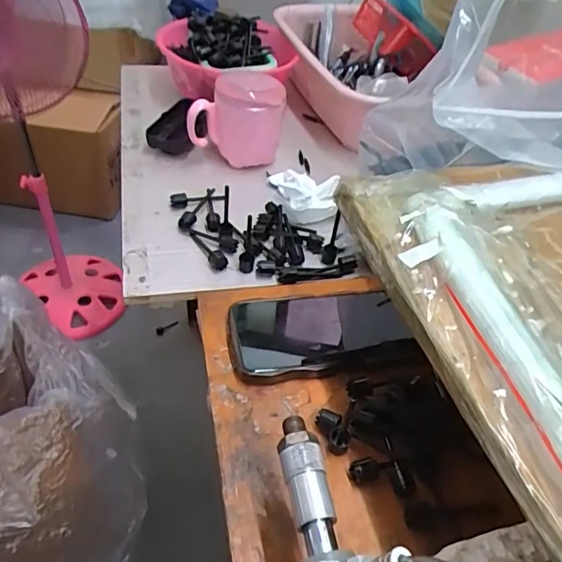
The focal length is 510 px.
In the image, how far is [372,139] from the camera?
0.505m

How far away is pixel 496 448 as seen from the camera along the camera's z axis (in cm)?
22.9

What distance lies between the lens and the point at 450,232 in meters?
0.314

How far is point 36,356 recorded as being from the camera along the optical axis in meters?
0.729

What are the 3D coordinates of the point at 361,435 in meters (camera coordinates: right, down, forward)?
(0.057, 0.109, 0.362)

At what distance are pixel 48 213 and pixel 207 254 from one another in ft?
2.822

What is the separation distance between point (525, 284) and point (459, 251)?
1.65 inches

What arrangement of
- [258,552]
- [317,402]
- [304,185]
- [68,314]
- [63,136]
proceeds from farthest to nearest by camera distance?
1. [63,136]
2. [68,314]
3. [304,185]
4. [317,402]
5. [258,552]

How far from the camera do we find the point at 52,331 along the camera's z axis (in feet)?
2.605

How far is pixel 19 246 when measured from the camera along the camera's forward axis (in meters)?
1.570

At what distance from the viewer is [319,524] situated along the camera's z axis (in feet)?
0.853

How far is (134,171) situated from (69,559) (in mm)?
500

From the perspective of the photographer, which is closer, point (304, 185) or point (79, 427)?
point (304, 185)

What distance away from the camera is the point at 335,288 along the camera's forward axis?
47.6 cm

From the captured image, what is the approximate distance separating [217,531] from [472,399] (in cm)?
93.5

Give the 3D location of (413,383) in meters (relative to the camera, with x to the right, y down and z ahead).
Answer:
(0.102, 0.079, 0.396)

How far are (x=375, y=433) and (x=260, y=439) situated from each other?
0.082m

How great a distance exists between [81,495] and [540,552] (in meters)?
0.572

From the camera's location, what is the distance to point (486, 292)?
10.89 inches

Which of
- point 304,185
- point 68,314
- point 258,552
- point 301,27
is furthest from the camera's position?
point 68,314

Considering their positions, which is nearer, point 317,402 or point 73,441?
point 317,402

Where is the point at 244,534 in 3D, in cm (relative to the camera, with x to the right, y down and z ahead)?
(-2.3, 15.8, 32.0)
